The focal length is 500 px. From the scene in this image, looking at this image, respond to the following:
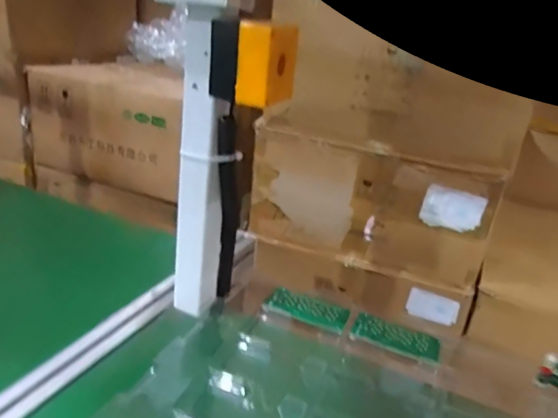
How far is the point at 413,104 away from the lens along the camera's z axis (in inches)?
36.85

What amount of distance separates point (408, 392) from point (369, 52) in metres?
0.606

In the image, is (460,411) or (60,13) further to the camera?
(60,13)

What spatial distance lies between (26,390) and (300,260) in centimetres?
72.0

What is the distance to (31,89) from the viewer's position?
1208 millimetres

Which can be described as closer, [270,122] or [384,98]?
[384,98]

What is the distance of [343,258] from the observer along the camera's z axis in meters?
1.114

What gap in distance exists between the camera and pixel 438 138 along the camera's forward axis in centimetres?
95.8

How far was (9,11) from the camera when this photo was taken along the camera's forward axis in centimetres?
113.6

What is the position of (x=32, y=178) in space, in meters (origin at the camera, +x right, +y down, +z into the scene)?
(-0.648, -0.081, 1.327)

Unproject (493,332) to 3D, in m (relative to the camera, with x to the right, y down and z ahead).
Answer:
(0.444, 0.256, 1.042)

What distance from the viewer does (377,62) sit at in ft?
2.970

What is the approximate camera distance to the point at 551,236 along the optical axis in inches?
50.71

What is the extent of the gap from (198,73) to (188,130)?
2.47 inches

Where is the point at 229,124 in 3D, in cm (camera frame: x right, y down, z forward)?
(-5.3, -9.2, 54.6)

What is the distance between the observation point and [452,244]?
3.339 feet

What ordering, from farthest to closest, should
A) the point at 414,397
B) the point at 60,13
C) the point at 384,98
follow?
the point at 60,13 > the point at 384,98 > the point at 414,397

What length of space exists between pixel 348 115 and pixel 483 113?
244mm

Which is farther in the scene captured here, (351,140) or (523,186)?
(523,186)

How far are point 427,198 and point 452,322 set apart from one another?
28.6cm

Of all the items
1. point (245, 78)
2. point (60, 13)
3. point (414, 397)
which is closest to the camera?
point (245, 78)

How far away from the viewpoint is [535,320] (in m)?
1.018

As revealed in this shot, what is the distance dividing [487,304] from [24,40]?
1213mm
